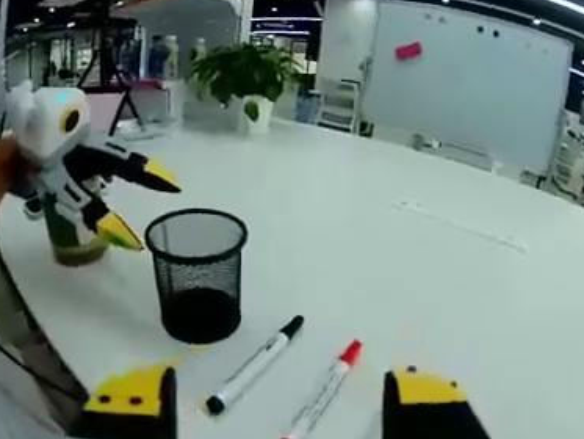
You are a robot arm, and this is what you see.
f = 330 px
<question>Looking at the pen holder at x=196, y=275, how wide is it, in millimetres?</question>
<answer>Around 71 millimetres.</answer>
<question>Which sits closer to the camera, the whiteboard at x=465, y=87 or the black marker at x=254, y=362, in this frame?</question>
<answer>The black marker.</answer>
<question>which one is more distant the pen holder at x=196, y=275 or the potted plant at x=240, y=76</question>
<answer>The potted plant.</answer>
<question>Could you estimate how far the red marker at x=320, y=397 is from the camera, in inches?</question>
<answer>Around 8.8 inches.</answer>
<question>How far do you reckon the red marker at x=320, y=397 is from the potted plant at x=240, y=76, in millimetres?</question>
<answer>Around 953 millimetres.</answer>
